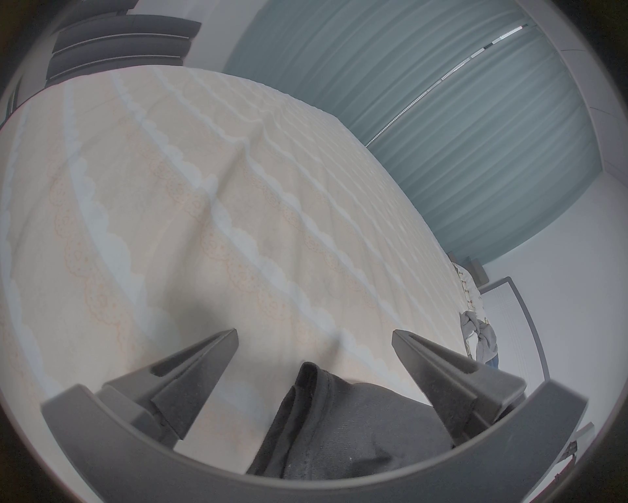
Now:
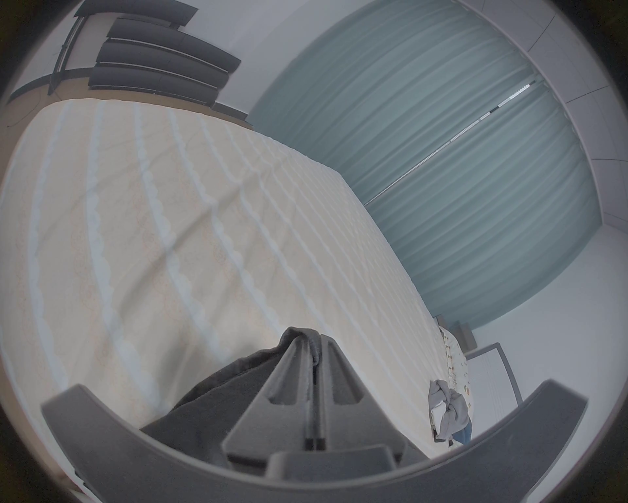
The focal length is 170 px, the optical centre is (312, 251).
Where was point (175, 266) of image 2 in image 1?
[225, 220]
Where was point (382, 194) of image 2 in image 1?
[382, 134]
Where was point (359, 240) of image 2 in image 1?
[378, 180]
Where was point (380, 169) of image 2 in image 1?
[377, 107]
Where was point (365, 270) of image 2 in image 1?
[392, 208]
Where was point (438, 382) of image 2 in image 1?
[467, 313]
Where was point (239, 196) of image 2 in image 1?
[263, 136]
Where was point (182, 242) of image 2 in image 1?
[223, 188]
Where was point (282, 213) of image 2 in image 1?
[310, 152]
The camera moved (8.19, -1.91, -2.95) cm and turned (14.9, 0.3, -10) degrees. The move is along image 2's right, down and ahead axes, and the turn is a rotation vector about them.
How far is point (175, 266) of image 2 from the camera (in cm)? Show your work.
Match in image 1: (225, 220)
Lens distortion: too large to triangulate
Depth by eye ≈ 14.9 cm
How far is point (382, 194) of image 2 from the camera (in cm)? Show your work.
Match in image 1: (382, 134)
Lens distortion: too large to triangulate
Depth by eye ≈ 133.3 cm
